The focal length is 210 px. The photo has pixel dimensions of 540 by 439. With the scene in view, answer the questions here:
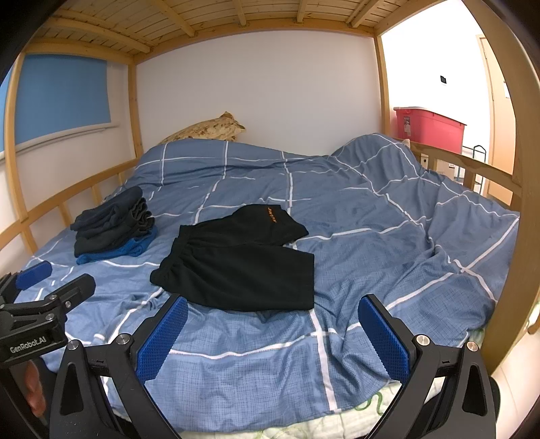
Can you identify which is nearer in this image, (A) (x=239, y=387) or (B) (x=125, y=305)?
(A) (x=239, y=387)

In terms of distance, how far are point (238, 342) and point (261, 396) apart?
0.08 meters

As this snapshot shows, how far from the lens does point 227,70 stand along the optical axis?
3.585 feet

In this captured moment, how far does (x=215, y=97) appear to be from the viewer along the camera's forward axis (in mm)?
1183

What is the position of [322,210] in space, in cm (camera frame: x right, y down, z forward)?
(14.6, -6.4, 60.2)

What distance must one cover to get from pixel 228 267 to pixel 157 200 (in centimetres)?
59.5

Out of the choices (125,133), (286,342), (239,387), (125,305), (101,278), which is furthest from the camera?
(125,133)

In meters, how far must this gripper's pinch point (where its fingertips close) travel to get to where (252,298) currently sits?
0.18

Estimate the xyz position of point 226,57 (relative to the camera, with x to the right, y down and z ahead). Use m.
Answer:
(-0.322, -1.223, 1.042)

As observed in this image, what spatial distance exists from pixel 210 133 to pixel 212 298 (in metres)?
0.98

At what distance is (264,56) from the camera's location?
105.0 cm

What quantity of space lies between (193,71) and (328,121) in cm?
104.3

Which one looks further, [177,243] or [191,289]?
[177,243]

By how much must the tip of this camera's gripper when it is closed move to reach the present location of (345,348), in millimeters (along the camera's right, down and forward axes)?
(81, 94, 69)

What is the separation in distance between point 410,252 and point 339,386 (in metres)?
0.29

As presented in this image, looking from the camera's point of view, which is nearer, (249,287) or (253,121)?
(249,287)

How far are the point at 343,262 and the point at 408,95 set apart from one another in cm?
156.7

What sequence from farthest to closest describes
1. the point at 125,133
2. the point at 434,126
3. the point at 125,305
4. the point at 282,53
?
the point at 125,133 → the point at 282,53 → the point at 434,126 → the point at 125,305

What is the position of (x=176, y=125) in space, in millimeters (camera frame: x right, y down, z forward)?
(-710, -783, 1263)

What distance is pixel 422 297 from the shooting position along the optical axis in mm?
237

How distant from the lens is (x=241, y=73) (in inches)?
43.62

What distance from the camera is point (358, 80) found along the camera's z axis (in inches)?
43.14

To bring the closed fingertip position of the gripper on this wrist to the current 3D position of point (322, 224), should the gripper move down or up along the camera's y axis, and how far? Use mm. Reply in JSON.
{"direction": "up", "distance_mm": 58}

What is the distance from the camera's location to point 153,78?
106.5cm

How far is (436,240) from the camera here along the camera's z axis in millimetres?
348

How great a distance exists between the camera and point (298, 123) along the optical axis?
4.154 ft

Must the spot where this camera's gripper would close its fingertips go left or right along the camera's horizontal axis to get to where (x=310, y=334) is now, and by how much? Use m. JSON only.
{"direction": "right", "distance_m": 0.045}
